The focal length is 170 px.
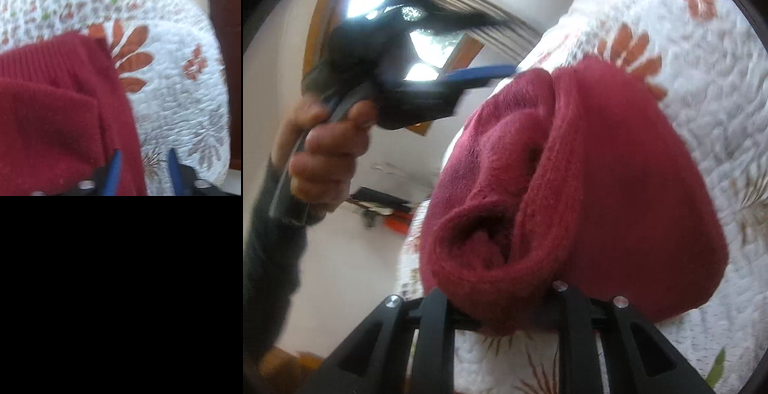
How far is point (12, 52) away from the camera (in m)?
0.146

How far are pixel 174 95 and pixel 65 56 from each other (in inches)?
8.11

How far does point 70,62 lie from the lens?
166mm

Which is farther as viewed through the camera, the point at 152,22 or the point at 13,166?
the point at 152,22

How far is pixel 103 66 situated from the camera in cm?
19.3

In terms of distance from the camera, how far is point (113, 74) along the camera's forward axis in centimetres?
19.8

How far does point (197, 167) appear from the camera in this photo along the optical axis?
358mm

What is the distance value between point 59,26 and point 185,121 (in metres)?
0.296

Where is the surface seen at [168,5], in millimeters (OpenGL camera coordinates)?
(81, 169, -260)

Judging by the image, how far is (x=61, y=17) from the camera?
0.663 feet

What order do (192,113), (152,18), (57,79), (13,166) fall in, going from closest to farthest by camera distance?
(13,166)
(57,79)
(152,18)
(192,113)

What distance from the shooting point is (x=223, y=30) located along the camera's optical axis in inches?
26.54

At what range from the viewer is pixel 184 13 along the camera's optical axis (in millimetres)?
284

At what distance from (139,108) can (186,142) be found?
15.7cm

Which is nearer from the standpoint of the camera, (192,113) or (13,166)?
(13,166)

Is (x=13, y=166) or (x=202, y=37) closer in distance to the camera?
(x=13, y=166)

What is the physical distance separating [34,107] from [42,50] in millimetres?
66

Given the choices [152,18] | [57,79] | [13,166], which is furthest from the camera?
[152,18]

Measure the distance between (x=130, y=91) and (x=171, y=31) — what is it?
0.127m

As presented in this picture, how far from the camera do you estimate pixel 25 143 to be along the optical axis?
0.123m

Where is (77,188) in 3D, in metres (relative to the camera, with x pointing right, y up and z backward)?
(-0.023, -0.045, -0.074)

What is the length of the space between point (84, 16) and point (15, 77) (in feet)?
0.416

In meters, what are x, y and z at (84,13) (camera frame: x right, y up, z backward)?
(-0.053, 0.118, -0.210)
